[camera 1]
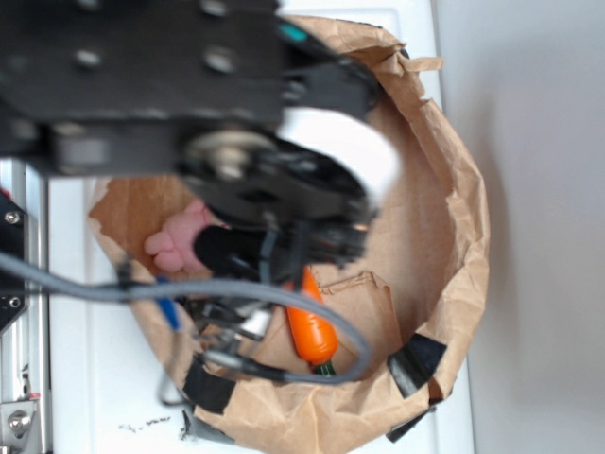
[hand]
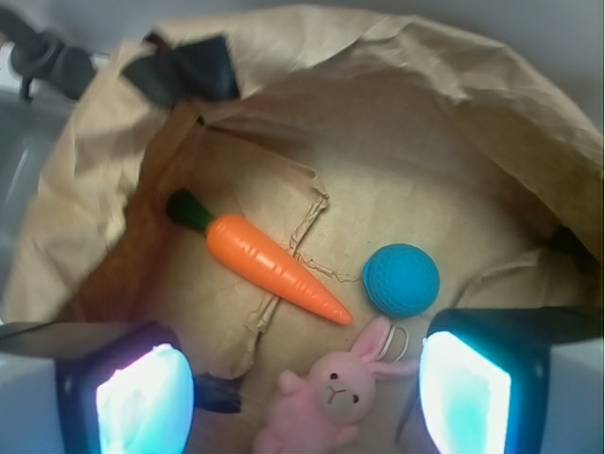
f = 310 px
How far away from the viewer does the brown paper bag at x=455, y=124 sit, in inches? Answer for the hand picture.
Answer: 5.9 inches.
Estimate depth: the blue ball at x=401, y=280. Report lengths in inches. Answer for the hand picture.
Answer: 6.4 inches.
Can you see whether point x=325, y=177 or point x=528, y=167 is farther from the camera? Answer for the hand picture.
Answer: Point x=325, y=177.
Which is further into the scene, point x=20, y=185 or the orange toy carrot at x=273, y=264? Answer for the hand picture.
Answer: Point x=20, y=185.
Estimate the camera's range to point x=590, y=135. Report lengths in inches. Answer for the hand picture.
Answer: 3.8 inches.
